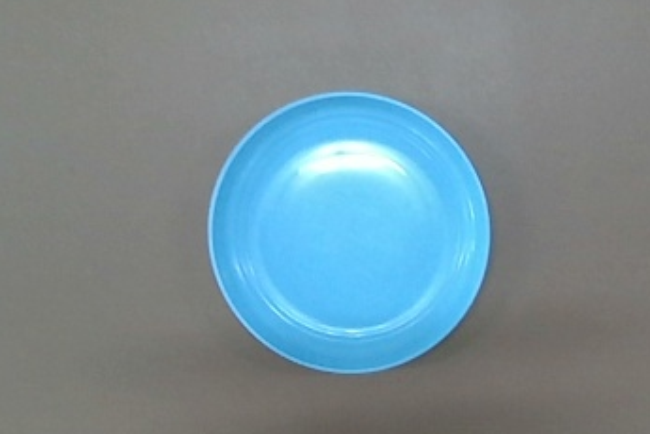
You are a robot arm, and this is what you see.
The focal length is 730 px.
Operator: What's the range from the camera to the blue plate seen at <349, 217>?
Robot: From the viewpoint of this photo, the blue plate seen at <349, 217> is 53.1 centimeters away.
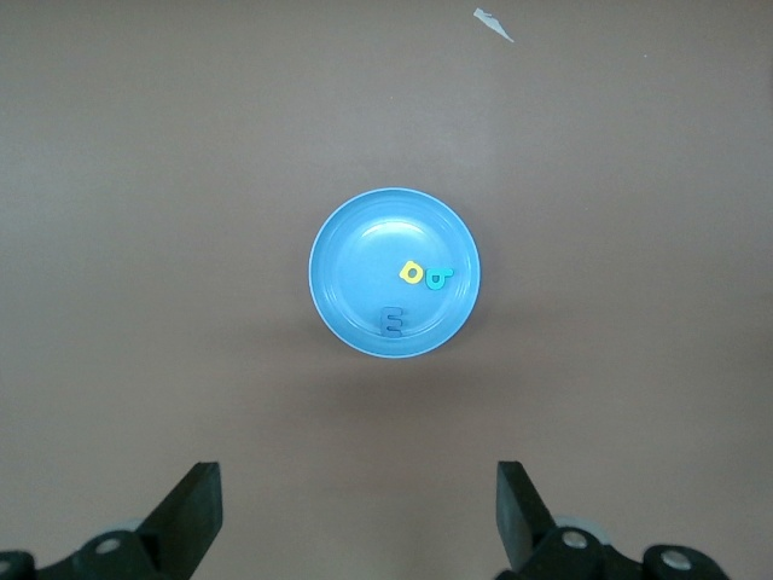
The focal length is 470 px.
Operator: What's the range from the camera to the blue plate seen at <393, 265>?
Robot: From the viewpoint of this photo, the blue plate seen at <393, 265> is 55.8 centimeters away.
